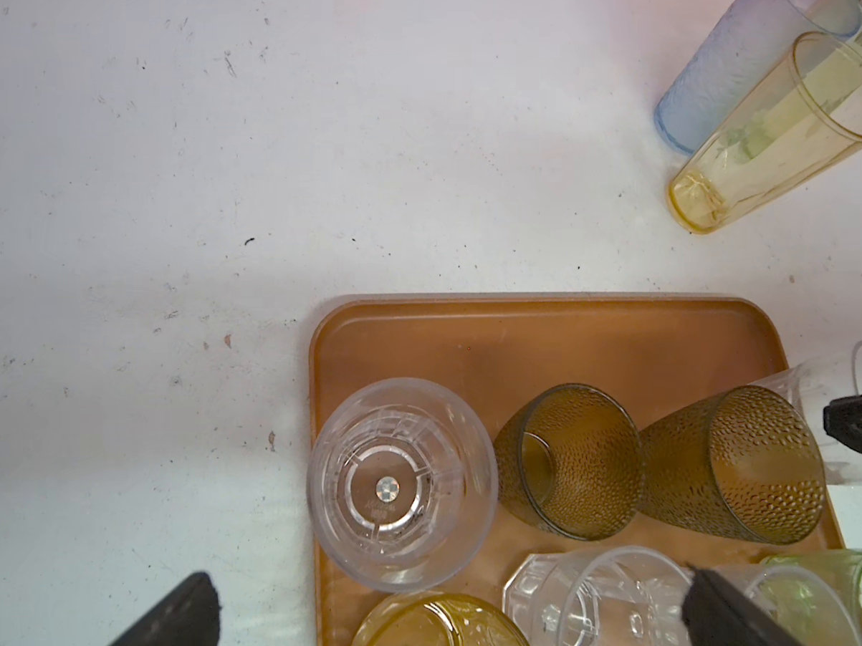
jaw tips to the orange-brown rectangular tray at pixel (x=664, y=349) forward along the gripper's axis: 27.1 cm
the orange-brown rectangular tray lateral offset from the jaws: Right 17.3 cm
